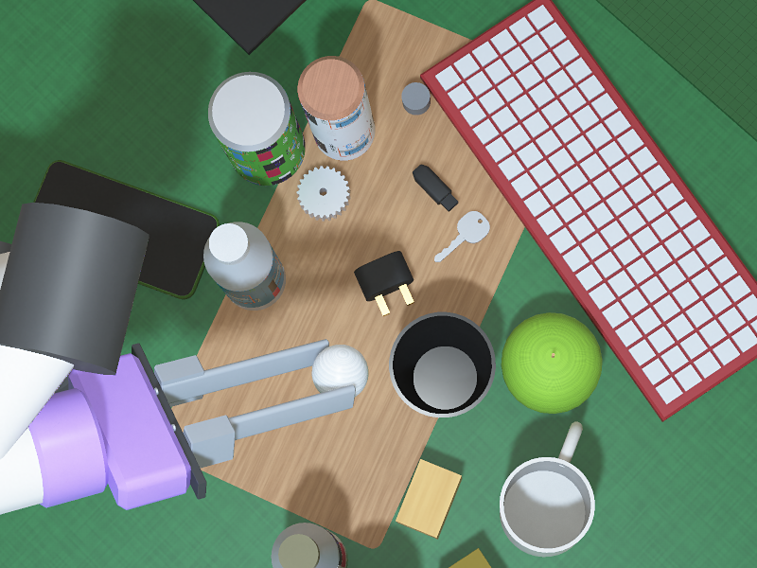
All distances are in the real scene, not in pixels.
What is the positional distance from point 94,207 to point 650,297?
477 millimetres

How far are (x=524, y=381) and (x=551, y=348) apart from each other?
3.4 cm

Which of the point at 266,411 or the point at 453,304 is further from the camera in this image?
the point at 453,304

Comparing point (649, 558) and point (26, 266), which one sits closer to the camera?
point (26, 266)

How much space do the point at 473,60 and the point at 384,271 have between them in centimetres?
19.9

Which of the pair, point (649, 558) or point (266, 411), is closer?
point (266, 411)

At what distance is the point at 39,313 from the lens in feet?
3.57

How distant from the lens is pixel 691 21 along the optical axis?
7.741 feet

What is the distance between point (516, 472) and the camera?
1.38 meters

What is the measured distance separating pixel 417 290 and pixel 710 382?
0.25 m

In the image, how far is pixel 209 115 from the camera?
1.43 metres

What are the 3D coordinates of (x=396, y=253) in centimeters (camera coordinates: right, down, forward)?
(1.5, -2.6, 149.5)

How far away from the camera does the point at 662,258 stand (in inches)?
58.49

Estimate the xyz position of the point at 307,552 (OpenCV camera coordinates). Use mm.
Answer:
(-53, 200, 1338)

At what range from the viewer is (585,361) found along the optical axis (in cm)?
142.3

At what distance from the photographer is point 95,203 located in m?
1.54

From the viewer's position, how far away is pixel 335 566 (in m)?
1.38

